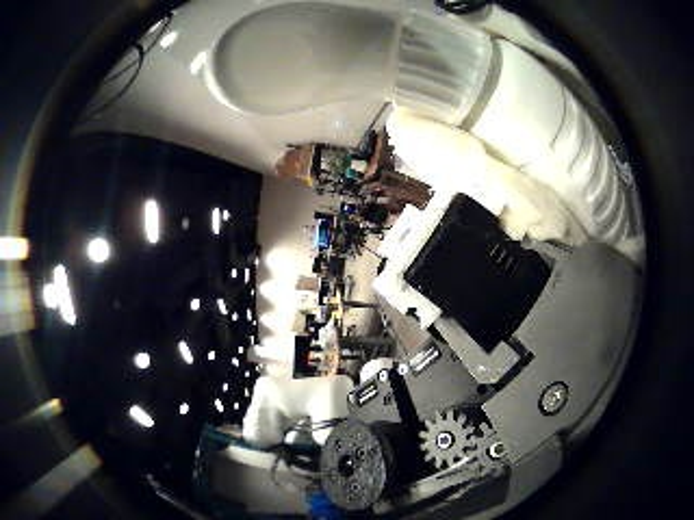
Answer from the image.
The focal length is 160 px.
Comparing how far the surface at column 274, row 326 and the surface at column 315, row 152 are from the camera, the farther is the surface at column 274, row 326.
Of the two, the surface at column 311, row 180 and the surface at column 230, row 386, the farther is the surface at column 230, row 386.
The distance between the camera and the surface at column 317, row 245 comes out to 5.07 m.
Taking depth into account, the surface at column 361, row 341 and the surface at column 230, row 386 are 6.10 m apart.
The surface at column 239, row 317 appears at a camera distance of 5.11 m.
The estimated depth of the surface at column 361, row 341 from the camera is 1.87 m.
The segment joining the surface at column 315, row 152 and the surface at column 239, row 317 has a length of 5.88 m.
